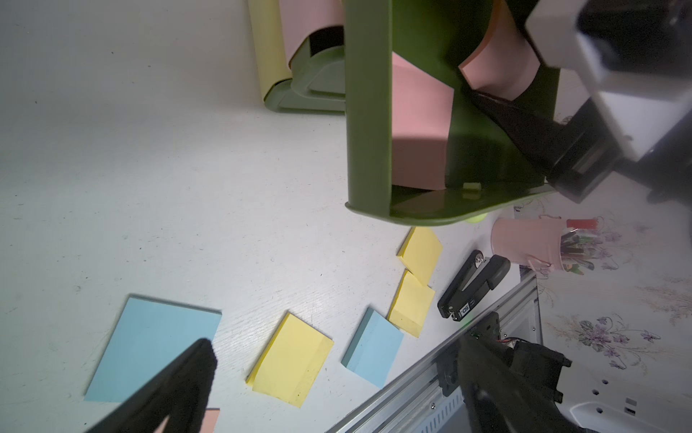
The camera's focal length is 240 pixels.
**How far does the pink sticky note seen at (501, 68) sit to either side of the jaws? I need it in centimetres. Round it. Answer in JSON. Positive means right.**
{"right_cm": 12}

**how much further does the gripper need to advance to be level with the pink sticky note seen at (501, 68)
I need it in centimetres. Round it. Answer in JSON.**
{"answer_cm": 14}

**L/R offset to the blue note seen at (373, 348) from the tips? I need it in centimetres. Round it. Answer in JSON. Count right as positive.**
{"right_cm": 4}

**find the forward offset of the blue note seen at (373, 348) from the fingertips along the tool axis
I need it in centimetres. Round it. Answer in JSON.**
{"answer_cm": 16}

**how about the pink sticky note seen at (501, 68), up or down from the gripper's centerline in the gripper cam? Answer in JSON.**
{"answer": "up"}

